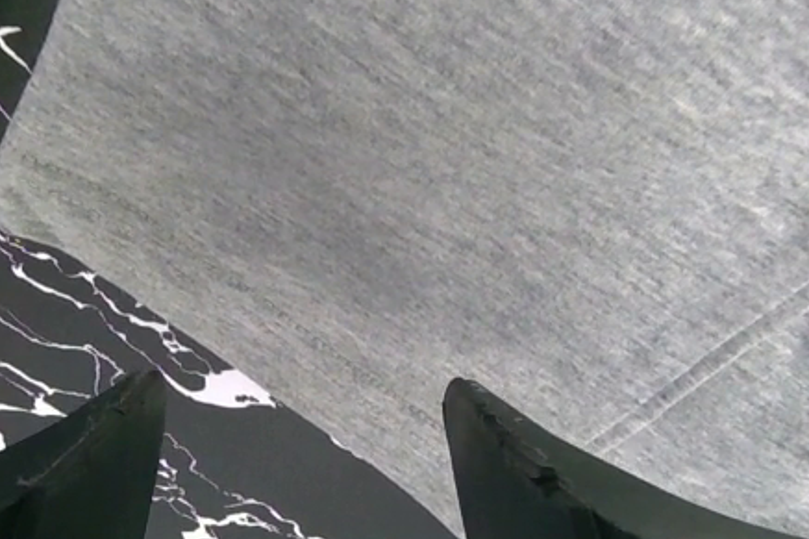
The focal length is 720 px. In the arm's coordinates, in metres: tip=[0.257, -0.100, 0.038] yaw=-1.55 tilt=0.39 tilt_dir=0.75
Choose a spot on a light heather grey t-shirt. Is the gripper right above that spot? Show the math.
Light heather grey t-shirt: at (535, 125)
Where the gripper would land: (339, 318)
Error right in the picture: about 0.037 m
Error up in the picture: about 0.052 m
Picture right, in the arm's axes = (cos(yaw), sin(yaw)) = (cos(-1.55), sin(-1.55)) = (0.021, -1.000)
Picture up, in the arm's axes = (-sin(yaw), cos(yaw)) = (1.000, 0.021)
Move = error right * picture right + error up * picture up = 0.037 * (0.021, -1.000) + 0.052 * (1.000, 0.021) = (0.053, -0.036) m
Target = tip + move = (0.257, -0.100) + (0.053, -0.036) = (0.310, -0.136) m
Length of the move = sqrt(0.053^2 + (-0.036)^2) = 0.064 m
Lined up (within 0.02 m)? 0.064 >= 0.02, so no
